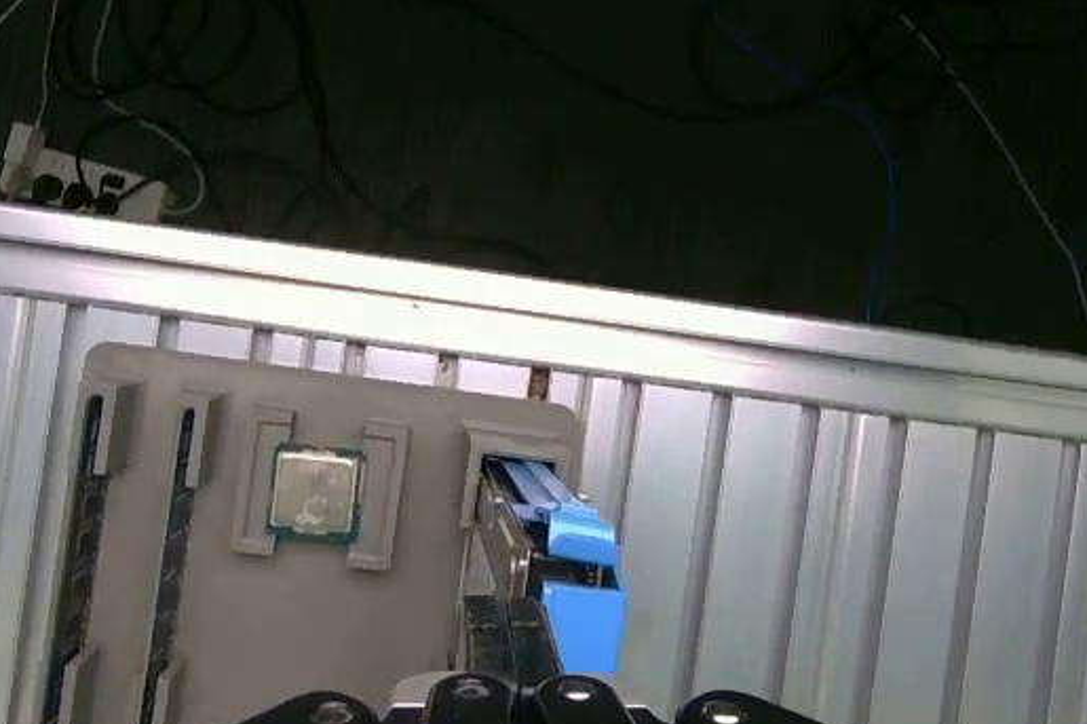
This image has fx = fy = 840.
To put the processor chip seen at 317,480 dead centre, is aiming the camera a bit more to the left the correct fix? yes
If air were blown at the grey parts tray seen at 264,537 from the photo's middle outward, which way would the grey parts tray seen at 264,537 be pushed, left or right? left
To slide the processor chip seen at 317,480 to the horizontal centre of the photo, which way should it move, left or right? right
